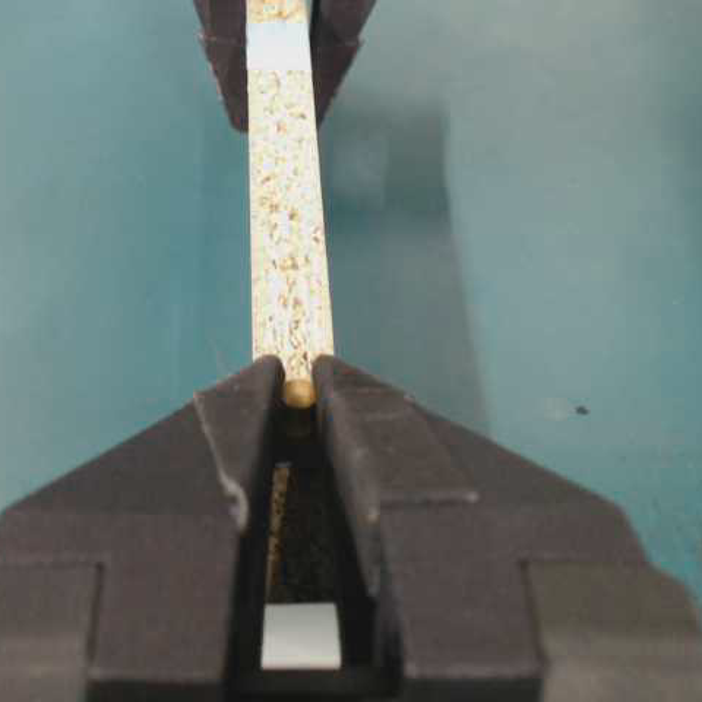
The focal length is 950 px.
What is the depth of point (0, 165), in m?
0.22
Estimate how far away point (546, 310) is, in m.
0.20
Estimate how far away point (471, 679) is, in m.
0.07
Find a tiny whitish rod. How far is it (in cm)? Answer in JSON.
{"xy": [278, 225], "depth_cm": 16.5}
